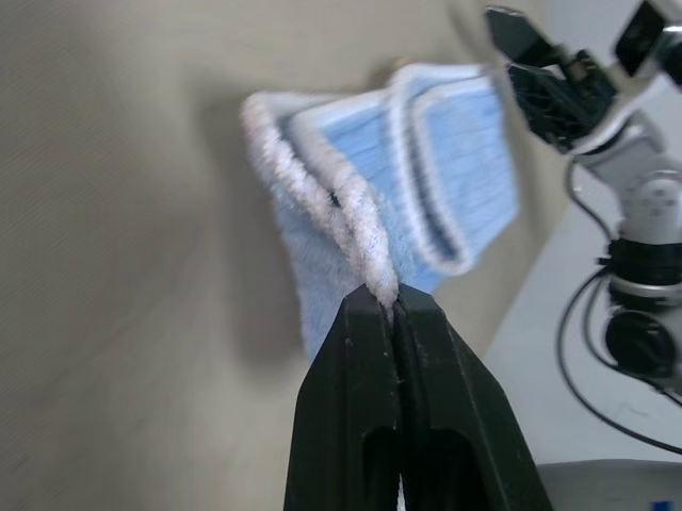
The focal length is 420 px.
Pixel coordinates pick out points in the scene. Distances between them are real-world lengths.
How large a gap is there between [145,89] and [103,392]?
0.092 metres

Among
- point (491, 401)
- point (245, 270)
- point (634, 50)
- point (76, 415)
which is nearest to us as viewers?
point (491, 401)

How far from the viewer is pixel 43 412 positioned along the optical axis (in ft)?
0.350

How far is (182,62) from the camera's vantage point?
14.1cm

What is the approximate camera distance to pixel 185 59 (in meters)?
0.142

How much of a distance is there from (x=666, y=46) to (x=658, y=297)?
0.205 m

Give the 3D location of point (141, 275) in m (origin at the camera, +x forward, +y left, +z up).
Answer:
(0.126, 0.060, -0.005)

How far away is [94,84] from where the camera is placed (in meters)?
0.120

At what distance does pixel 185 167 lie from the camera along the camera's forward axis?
0.451 feet

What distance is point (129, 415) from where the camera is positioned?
122mm

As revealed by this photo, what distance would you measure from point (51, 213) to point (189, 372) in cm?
6.3

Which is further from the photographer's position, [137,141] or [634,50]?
[634,50]

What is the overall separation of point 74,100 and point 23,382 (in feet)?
0.251

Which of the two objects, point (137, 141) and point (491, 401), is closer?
point (491, 401)

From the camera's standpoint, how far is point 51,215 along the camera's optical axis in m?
0.110

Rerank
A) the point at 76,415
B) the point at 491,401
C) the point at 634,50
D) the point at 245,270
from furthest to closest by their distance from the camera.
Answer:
the point at 634,50 → the point at 245,270 → the point at 76,415 → the point at 491,401

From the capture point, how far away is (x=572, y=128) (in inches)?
12.44

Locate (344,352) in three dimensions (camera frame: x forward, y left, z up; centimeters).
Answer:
(6.9, -0.1, -1.6)

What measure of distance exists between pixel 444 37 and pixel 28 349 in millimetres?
321

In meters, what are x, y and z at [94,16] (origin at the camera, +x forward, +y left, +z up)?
(0.121, 0.072, 0.071)

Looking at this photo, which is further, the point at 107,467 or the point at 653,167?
the point at 653,167

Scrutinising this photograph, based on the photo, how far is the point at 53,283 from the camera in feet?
0.359

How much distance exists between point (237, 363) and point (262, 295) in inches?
1.04
